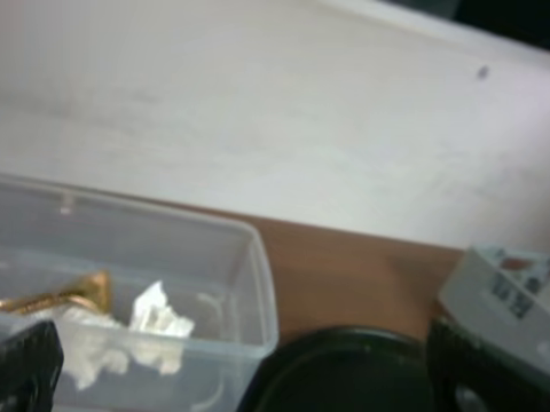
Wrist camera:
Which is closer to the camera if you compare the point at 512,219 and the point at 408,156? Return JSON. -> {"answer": "point at 408,156"}
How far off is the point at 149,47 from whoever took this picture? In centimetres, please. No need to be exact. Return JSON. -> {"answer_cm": 52}
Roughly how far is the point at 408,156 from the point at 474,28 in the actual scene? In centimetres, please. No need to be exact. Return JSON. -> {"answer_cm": 23}
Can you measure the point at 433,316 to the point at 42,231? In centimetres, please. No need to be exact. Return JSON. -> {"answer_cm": 54}
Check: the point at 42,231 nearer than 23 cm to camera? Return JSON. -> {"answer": false}
